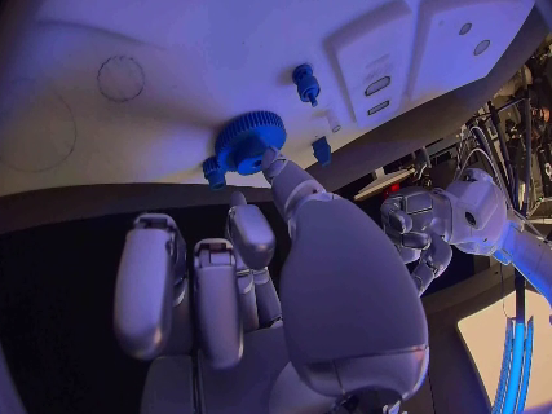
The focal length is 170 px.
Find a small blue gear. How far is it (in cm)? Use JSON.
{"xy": [242, 146], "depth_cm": 12.6}
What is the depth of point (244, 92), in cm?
9.6
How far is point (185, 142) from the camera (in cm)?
11.2
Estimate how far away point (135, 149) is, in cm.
8.8
